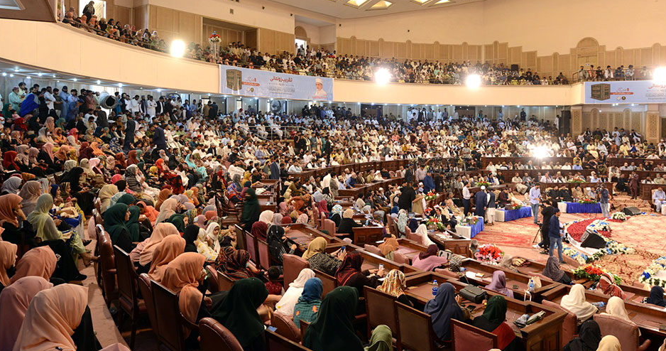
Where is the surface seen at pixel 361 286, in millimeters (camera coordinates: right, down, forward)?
(315, 1247, 5537)

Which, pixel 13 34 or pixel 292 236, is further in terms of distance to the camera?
pixel 13 34

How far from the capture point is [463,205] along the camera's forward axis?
662 inches

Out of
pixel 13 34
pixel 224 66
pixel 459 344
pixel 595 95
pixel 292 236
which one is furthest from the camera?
pixel 595 95

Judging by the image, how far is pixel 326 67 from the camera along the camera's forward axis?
2529cm

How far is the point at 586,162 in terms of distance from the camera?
2300 centimetres

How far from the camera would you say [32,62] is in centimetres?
1162

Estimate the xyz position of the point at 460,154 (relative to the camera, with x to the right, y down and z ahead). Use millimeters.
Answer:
(6196, -1018, 23983)

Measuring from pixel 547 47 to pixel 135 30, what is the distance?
23.3 metres

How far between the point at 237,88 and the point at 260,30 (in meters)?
5.53

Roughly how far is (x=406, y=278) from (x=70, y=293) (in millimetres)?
4019

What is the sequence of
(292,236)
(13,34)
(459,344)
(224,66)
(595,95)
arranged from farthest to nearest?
(595,95)
(224,66)
(13,34)
(292,236)
(459,344)

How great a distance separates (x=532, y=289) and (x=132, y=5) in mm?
20411

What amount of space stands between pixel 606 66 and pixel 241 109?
21.4 metres

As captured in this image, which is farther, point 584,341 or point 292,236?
point 292,236

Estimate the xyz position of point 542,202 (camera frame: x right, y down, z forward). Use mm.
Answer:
(6849, 895, 16151)

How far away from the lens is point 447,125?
89.2 ft

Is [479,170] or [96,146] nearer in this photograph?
[96,146]

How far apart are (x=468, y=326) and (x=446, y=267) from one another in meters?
2.89

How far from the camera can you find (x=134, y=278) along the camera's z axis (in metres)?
4.70

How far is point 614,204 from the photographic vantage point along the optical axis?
61.1ft

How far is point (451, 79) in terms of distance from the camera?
28.4 meters

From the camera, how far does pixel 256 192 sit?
1177cm
